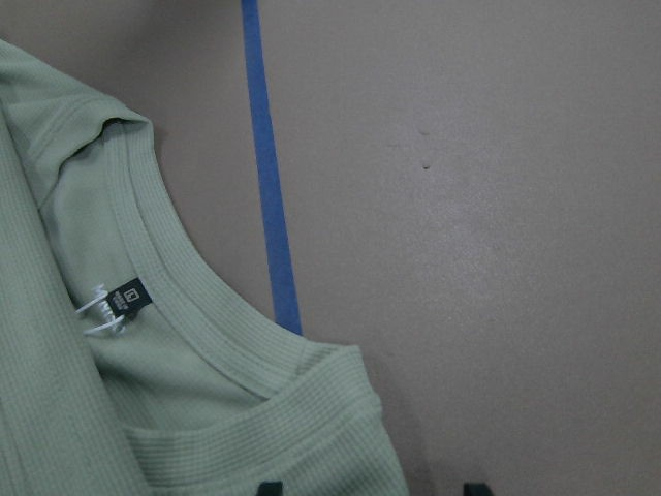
Input: The spot at x=584, y=426 — depth? Round it. Say it as you would aloud.
Output: sixteen centimetres
Input: Is the spot at x=474, y=340 nearer to the camera than the spot at x=105, y=271, or the other way round?
Output: the spot at x=474, y=340
Input: I want to know how far the spot at x=146, y=439 is from the camera. Round it. Say it as you would aloud.
Output: seventeen centimetres
Input: Tell me the distance from the viewpoint to the spot at x=358, y=236. Round it. Say it as you would aloud.
Output: twenty-one centimetres
Input: I want to know how far the spot at x=562, y=270 is from the camera. Round it. Say it as you would aloud.
Output: nineteen centimetres
Input: is the spot at x=79, y=257 closer than 10 centimetres to the camera
(Y/N)
Output: N
